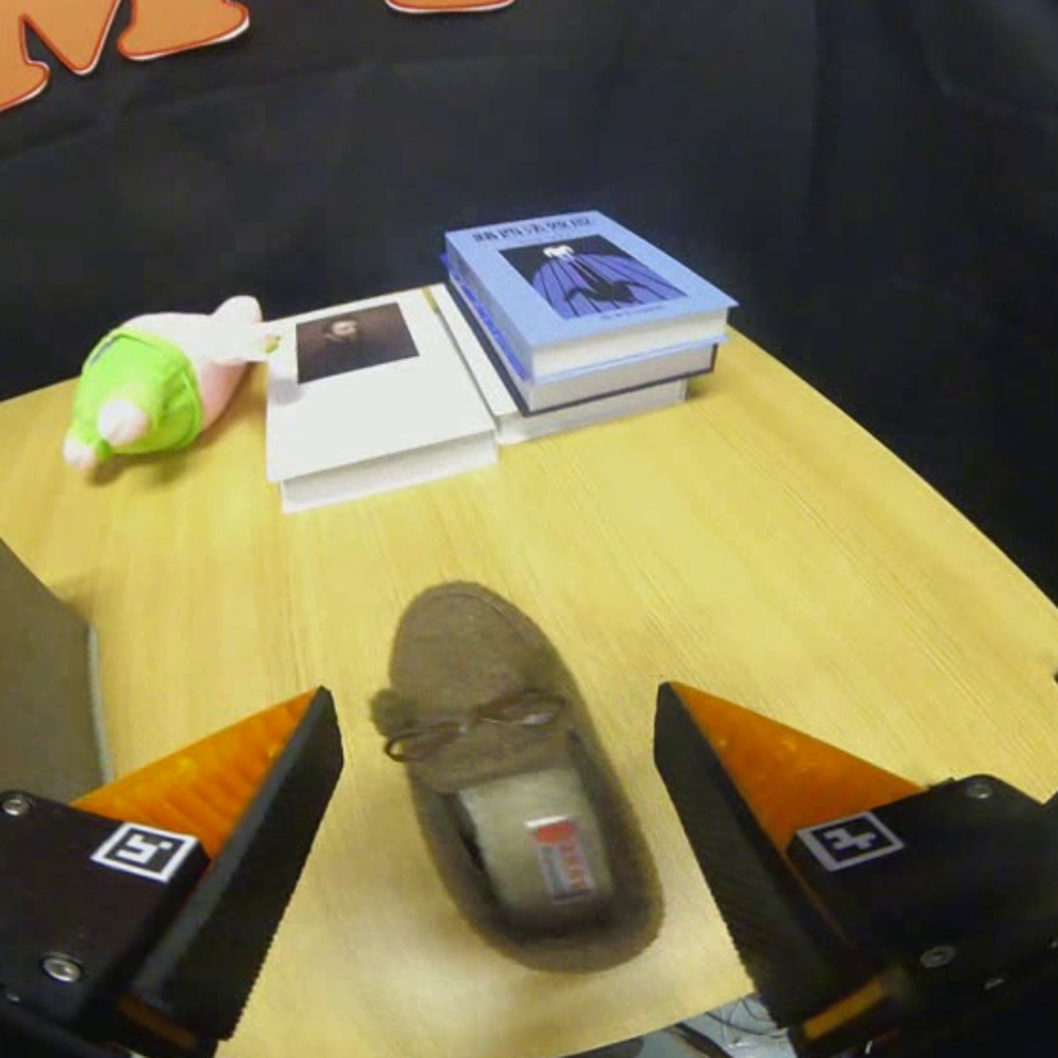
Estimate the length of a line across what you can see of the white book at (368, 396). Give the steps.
Real span: about 16.4 cm
Edges: (268, 420), (467, 373)
Span in the image = sqrt((467 - 268)^2 + (420 - 373)^2) = 204 px
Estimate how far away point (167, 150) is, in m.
0.57
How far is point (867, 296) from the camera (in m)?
0.81
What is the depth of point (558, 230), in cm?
57.6
